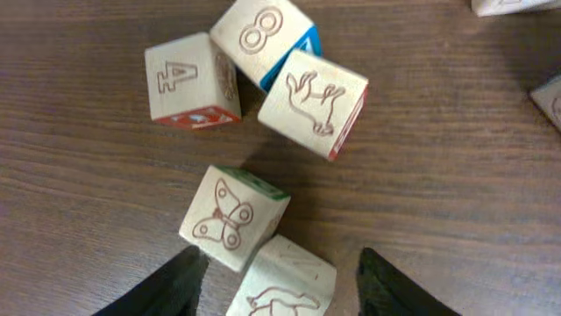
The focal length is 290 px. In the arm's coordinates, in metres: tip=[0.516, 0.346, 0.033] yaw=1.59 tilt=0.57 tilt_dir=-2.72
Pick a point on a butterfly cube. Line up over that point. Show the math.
Butterfly cube: pixel (233, 215)
Spot straight below the gripper: (284, 253)
Gap right in the picture ≈ -0.019 m
Gap up in the picture ≈ 0.014 m
Picture right, in the arm's axes = (cos(yaw), sin(yaw)) = (cos(1.59), sin(1.59)) = (-0.019, 1.000)
Picture up, in the arm's axes = (-sin(yaw), cos(yaw)) = (-1.000, -0.019)
Move = gap right * picture right + gap up * picture up = -0.019 * (-0.019, 1.000) + 0.014 * (-1.000, -0.019) = (-0.014, -0.019) m
Goal = tip + move = (0.516, 0.346) + (-0.014, -0.019) = (0.502, 0.327) m
Length of the move = sqrt((-0.014)^2 + (-0.019)^2) = 0.024 m
Lined up already (within 0.02 m)? 0.024 >= 0.02, so no
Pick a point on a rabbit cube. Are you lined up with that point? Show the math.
Rabbit cube: pixel (313, 100)
Spot straight below the gripper: (284, 253)
Gap right in the picture ≈ 0.011 m
Gap up in the picture ≈ 0.056 m
Picture right, in the arm's axes = (cos(yaw), sin(yaw)) = (cos(1.59), sin(1.59)) = (-0.019, 1.000)
Picture up, in the arm's axes = (-sin(yaw), cos(yaw)) = (-1.000, -0.019)
Move = gap right * picture right + gap up * picture up = 0.011 * (-0.019, 1.000) + 0.056 * (-1.000, -0.019) = (-0.056, 0.010) m
Goal = tip + move = (0.516, 0.346) + (-0.056, 0.010) = (0.460, 0.356) m
Length of the move = sqrt((-0.056)^2 + 0.010^2) = 0.057 m
Lined up (within 0.02 m)? 0.057 >= 0.02, so no
